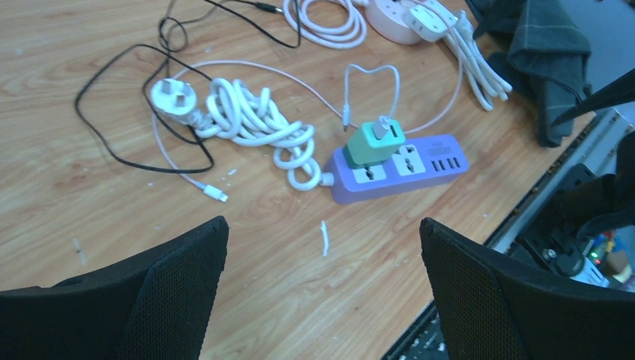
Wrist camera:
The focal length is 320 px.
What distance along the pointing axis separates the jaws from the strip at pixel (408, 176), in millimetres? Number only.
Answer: 135
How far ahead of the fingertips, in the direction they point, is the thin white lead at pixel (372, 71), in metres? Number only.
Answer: 0.295
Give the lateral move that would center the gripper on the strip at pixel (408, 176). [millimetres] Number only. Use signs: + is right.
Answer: 84
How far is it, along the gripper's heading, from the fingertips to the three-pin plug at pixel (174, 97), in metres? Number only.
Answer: 0.141
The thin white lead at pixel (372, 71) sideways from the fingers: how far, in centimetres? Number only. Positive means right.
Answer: 5.8
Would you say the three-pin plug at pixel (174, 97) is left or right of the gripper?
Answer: left
